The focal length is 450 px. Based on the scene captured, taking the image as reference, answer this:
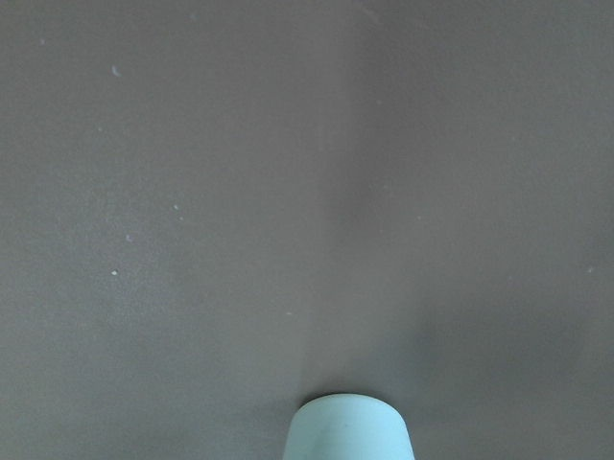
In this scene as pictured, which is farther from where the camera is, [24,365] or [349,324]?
[24,365]

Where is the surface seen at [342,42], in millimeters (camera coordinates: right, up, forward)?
(10, 52, 121)

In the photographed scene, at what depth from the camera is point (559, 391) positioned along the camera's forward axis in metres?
0.208

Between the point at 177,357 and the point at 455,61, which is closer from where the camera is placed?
the point at 455,61

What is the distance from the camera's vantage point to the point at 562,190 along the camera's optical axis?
5.69 inches

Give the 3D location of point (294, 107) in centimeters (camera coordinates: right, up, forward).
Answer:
(-0.4, 3.7, 13.3)

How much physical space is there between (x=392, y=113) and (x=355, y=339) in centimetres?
10.2

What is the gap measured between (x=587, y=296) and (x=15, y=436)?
1.018 ft

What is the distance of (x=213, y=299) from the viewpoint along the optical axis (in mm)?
183

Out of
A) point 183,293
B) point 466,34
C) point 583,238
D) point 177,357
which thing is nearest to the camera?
point 466,34

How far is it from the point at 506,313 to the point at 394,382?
0.063 meters

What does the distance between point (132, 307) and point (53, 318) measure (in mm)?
39

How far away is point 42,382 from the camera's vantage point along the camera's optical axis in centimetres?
22.7

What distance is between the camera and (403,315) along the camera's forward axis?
0.601 ft

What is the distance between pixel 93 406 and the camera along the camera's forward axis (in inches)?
9.33

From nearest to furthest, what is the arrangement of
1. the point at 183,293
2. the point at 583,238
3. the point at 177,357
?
1. the point at 583,238
2. the point at 183,293
3. the point at 177,357

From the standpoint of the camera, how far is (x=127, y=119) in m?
0.138

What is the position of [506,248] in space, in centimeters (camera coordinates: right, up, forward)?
(7.1, -0.6, 16.0)

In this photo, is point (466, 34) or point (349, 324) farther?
point (349, 324)

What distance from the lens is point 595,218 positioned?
0.150 metres

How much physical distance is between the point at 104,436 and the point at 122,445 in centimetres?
1.2

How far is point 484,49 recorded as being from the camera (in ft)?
0.395

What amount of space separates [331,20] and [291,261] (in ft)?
0.279
